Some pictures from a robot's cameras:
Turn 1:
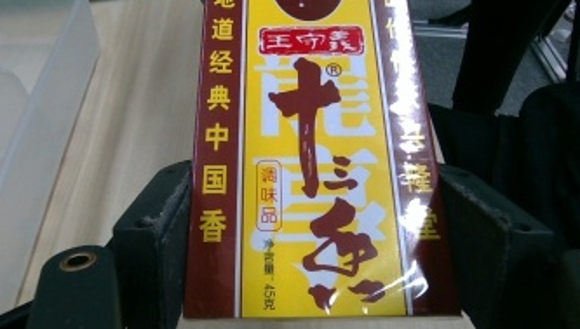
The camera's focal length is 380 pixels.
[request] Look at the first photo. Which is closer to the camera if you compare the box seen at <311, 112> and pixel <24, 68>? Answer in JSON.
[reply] {"estimate": "box seen at <311, 112>"}
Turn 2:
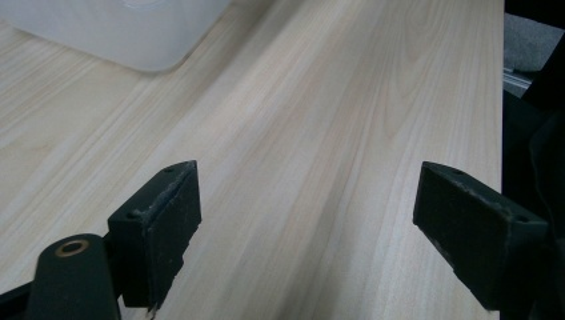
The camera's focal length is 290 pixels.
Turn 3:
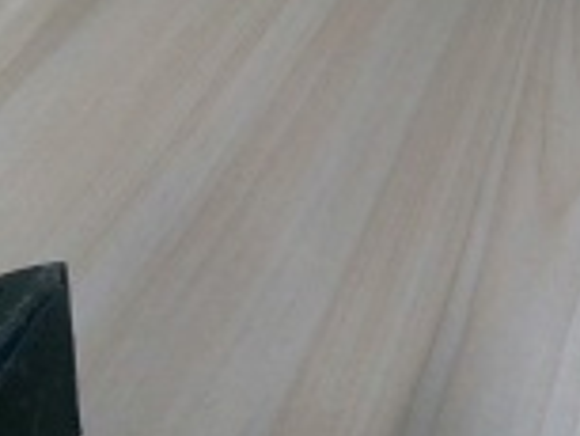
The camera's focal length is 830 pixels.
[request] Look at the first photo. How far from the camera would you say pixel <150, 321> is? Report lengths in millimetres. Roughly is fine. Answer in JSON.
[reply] {"estimate_mm": 67}
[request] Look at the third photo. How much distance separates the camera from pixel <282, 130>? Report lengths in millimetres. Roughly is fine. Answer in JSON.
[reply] {"estimate_mm": 187}
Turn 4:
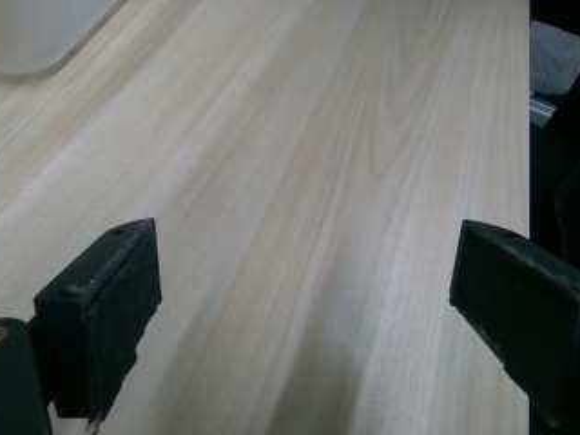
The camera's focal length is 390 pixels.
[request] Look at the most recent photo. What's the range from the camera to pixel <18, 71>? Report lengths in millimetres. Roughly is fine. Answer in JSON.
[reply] {"estimate_mm": 155}
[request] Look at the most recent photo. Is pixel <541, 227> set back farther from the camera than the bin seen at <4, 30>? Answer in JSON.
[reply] {"estimate": true}
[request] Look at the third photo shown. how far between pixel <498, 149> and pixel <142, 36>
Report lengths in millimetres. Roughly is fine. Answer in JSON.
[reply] {"estimate_mm": 88}
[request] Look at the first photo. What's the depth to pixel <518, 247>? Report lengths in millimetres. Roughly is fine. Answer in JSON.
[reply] {"estimate_mm": 64}
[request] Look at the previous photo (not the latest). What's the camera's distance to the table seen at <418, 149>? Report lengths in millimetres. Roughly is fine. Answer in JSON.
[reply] {"estimate_mm": 188}
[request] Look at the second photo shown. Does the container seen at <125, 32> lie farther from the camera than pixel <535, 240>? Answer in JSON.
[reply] {"estimate": true}
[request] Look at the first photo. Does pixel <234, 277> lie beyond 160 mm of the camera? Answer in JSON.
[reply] {"estimate": false}
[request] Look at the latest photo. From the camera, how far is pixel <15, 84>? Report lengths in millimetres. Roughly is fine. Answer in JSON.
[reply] {"estimate_mm": 159}
